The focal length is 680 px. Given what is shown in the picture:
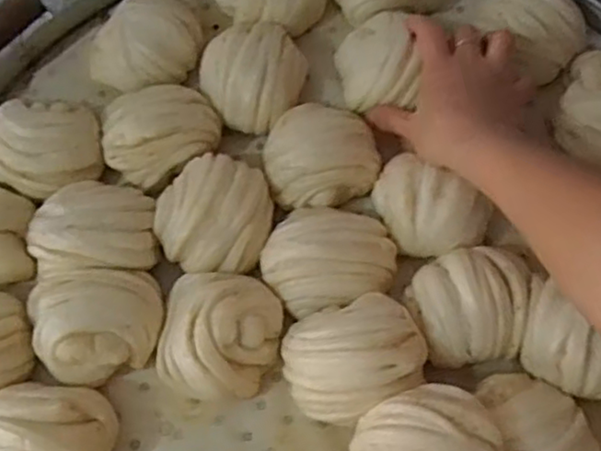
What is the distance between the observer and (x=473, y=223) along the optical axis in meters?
0.531

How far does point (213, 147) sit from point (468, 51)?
0.224 meters

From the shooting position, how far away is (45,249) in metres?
0.527

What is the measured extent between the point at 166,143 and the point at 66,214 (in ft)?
0.319

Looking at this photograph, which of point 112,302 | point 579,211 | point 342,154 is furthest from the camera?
point 342,154

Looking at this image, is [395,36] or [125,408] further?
[395,36]

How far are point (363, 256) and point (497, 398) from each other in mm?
139

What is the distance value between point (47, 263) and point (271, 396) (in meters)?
0.204

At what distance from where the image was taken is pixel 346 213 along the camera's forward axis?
0.564 meters

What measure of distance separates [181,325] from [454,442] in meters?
0.207

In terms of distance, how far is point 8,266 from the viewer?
0.548 metres

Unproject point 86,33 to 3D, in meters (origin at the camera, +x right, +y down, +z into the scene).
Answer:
(-0.206, -0.184, 0.656)

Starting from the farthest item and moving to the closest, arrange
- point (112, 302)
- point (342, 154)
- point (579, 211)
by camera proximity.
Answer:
point (342, 154)
point (112, 302)
point (579, 211)

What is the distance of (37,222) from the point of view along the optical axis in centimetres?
54.3

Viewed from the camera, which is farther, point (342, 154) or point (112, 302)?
point (342, 154)

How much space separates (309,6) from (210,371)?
34.3 cm

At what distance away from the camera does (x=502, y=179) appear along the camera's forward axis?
44.2cm

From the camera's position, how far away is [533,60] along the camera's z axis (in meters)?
0.580

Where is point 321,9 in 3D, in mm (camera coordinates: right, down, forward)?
(20, -203, 644)

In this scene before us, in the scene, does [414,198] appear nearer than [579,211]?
No

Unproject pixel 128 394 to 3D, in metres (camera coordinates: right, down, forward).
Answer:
(-0.133, 0.130, 0.527)

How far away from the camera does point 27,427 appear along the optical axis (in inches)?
18.20

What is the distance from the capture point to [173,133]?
56.1 centimetres
